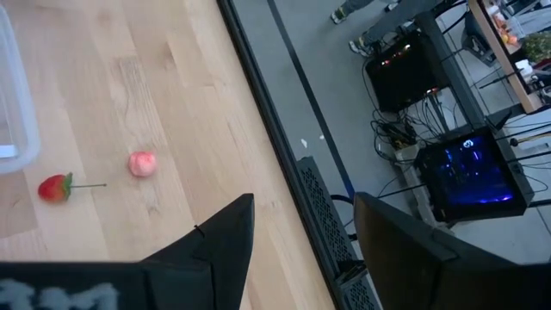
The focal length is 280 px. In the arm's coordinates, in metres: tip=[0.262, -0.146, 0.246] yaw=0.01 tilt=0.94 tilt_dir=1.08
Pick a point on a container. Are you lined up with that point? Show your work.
Container: at (20, 138)
Spot straight below the gripper: (157, 255)
Offset right in the image ≈ -0.137 m
Offset up in the image ≈ 0.083 m
Image right, in the arm's axes = (cos(yaw), sin(yaw)) = (cos(0.01), sin(0.01)) = (1.000, 0.010)
Image up, in the arm's axes = (-sin(yaw), cos(yaw)) = (-0.010, 1.000)
Move = offset right × image right + offset up × image up = -0.137 × (1.000, 0.010) + 0.083 × (-0.010, 1.000) = (-0.138, 0.082) m
Target = tip + move = (0.262, -0.146) + (-0.138, 0.082) = (0.124, -0.064) m
Distance to move = √((-0.138)² + 0.082²) = 0.161 m
Lined up (within 0.02 m)? 0.161 ≥ 0.02, so no
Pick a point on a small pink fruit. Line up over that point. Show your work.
Small pink fruit: at (142, 162)
Spot straight below the gripper: (157, 255)
Offset right in the image ≈ -0.037 m
Offset up in the image ≈ 0.094 m
Image right, in the arm's axes = (cos(yaw), sin(yaw)) = (cos(0.01), sin(0.01)) = (1.000, 0.010)
Image up, in the arm's axes = (-sin(yaw), cos(yaw)) = (-0.010, 1.000)
Move = offset right × image right + offset up × image up = -0.037 × (1.000, 0.010) + 0.094 × (-0.010, 1.000) = (-0.038, 0.094) m
Target = tip + move = (0.262, -0.146) + (-0.038, 0.094) = (0.224, -0.052) m
Distance to move = √((-0.038)² + 0.094²) = 0.101 m
Lined up before the move (within 0.02 m)? 0.101 ≥ 0.02, so no
